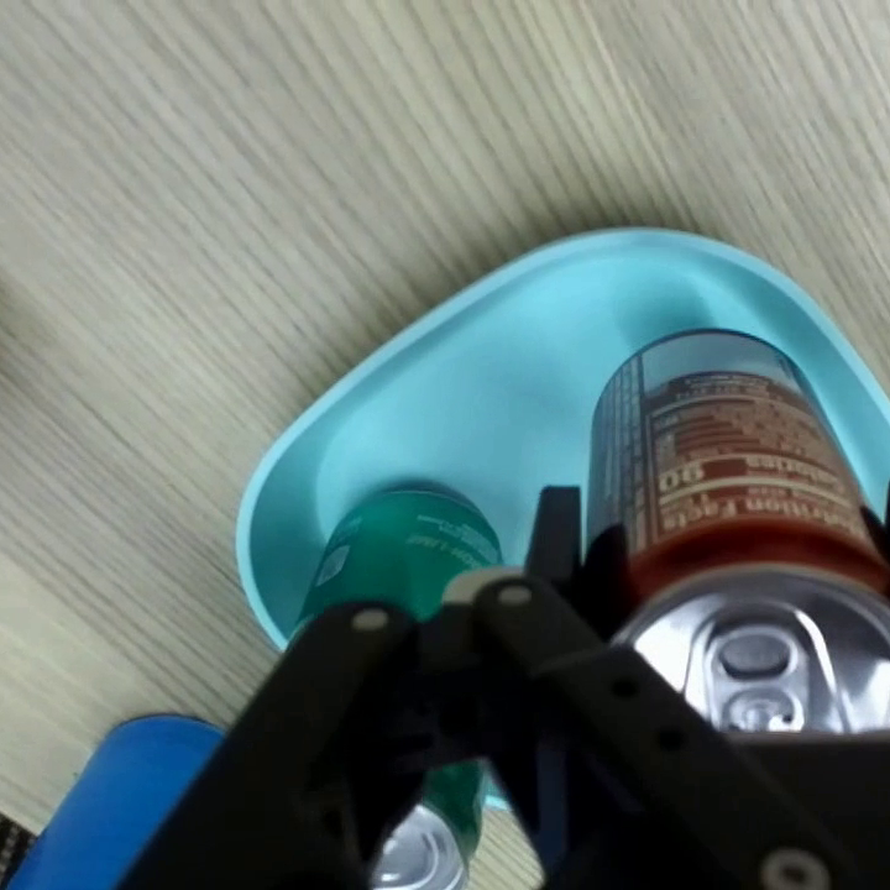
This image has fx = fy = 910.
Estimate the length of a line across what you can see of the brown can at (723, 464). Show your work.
Physical size ≈ 5.0 cm
Opposite edges: (589, 472), (845, 458)
Apparent size = √((845 - 589)² + (472 - 458)²) = 256 px
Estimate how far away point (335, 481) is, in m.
0.274
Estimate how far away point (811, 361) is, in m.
0.249
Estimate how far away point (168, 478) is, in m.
0.275
